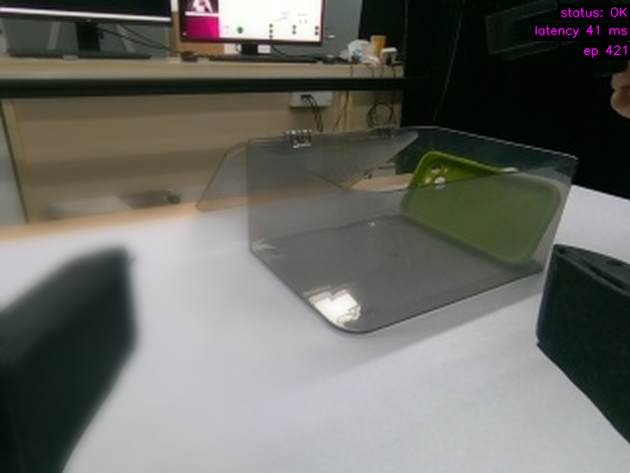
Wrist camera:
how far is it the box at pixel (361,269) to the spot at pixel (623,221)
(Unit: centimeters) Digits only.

41.9

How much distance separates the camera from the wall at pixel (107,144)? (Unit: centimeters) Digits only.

130.8

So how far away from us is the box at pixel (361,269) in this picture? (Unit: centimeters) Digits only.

25.7

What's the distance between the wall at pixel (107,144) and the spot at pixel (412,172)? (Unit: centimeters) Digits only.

114.5

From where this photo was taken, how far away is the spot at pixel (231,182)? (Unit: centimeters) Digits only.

42.8

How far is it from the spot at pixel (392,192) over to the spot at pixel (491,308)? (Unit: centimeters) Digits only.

13.8

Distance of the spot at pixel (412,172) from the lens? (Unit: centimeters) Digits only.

48.7

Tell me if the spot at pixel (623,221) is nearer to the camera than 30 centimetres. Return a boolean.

False

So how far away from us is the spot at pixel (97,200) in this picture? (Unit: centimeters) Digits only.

135.5

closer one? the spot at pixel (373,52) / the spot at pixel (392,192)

spot at pixel (392,192)

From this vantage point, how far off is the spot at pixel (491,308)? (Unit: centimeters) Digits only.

32.0

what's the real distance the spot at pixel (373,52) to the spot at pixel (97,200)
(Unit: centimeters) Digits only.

132.2

